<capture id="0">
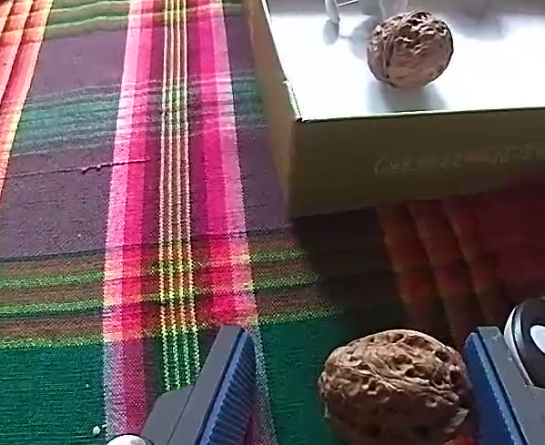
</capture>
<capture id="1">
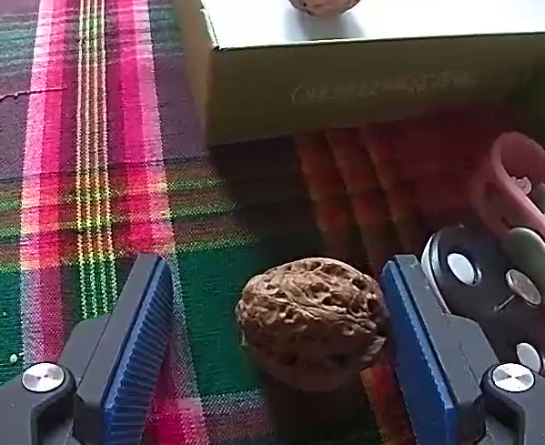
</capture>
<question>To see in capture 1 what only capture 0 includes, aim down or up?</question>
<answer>up</answer>
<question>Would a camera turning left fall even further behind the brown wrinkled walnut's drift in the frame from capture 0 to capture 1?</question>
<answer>no</answer>
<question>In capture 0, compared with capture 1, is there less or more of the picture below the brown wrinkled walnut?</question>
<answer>less</answer>
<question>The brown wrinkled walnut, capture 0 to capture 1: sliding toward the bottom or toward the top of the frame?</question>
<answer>toward the top</answer>
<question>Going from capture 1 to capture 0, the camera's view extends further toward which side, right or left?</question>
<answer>left</answer>
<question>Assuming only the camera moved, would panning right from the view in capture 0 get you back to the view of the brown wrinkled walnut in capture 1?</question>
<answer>yes</answer>
